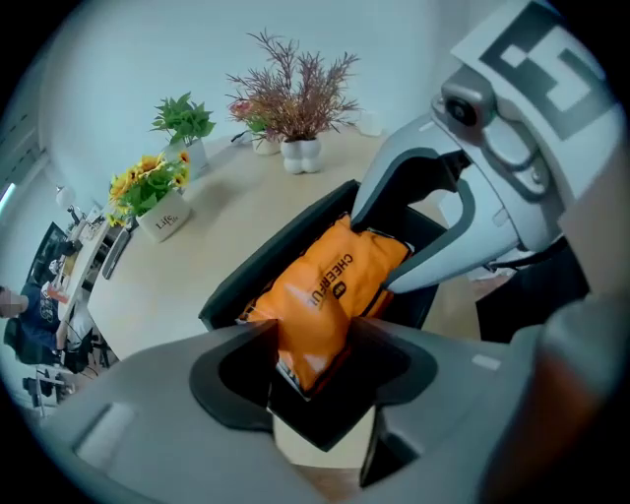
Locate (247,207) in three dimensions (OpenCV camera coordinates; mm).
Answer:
(-145, -94, 301)

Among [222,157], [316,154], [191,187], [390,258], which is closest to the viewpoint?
[390,258]

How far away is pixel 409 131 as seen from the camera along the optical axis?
8.0 cm

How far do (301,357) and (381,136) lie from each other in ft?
2.482

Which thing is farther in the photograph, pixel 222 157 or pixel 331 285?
pixel 222 157

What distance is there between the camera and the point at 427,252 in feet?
0.269

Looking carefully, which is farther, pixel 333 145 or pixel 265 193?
pixel 333 145

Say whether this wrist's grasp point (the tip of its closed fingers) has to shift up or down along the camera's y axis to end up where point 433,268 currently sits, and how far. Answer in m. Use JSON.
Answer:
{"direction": "up", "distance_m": 0.042}

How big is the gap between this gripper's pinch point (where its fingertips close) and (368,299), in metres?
0.039

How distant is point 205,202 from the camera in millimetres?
328

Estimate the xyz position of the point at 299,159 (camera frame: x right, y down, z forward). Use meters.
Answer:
(-0.033, -0.211, 0.314)

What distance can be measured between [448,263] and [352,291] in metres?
0.069

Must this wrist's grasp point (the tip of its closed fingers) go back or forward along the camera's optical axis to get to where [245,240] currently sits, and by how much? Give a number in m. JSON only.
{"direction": "forward", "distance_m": 0.144}

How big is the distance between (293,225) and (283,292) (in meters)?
0.064

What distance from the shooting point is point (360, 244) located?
13.0cm

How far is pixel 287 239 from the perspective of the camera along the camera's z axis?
0.130 m

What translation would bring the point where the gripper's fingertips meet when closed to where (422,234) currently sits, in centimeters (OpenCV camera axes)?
(10.9, -7.0, 2.8)

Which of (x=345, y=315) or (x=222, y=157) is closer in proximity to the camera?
(x=345, y=315)

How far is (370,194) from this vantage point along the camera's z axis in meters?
0.116

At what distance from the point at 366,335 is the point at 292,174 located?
1.245 feet

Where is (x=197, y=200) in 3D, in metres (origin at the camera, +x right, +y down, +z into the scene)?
(-0.324, -0.139, 0.339)

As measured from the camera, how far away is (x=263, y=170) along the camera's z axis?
14.96 inches

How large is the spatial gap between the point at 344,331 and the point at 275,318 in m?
0.050

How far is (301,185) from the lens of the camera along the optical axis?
32.6 centimetres

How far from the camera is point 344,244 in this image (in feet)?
0.417

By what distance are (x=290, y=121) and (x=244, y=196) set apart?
194mm

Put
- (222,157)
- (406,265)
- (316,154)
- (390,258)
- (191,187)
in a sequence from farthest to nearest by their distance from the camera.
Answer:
(222,157) > (191,187) > (316,154) > (390,258) > (406,265)
